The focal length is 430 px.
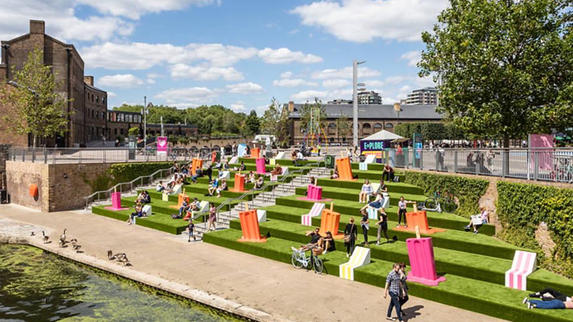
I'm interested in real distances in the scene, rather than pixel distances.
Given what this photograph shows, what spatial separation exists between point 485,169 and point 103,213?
23.0 metres

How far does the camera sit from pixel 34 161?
31517 millimetres

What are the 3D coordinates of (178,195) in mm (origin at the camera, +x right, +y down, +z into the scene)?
(-6684, 2125, 26614)

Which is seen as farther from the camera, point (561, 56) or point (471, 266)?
point (561, 56)

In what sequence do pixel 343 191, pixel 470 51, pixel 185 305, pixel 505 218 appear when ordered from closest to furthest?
pixel 185 305 → pixel 505 218 → pixel 470 51 → pixel 343 191

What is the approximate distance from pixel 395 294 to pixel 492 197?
29.7 feet

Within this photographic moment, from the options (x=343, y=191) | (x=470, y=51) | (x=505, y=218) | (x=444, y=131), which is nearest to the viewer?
(x=505, y=218)

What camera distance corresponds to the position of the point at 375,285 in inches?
552

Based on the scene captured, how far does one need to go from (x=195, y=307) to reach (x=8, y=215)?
894 inches

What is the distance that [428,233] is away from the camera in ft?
56.1

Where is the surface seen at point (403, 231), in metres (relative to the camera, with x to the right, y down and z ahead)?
(4.76, 2.87, 17.38)

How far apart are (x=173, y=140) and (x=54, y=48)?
2617 centimetres

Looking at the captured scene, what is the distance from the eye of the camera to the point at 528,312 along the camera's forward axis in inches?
432

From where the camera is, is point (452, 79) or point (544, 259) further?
point (452, 79)

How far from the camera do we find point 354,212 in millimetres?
20690

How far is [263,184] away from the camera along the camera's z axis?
1104 inches

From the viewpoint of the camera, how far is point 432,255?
13359mm

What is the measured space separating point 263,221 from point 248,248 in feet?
10.2

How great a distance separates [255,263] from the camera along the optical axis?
16760 mm

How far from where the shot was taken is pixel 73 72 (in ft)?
185

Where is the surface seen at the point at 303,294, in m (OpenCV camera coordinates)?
(0.51, 4.15, 13.33)

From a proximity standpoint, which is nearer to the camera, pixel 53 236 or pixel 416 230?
pixel 416 230

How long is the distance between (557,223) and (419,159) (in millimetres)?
9898
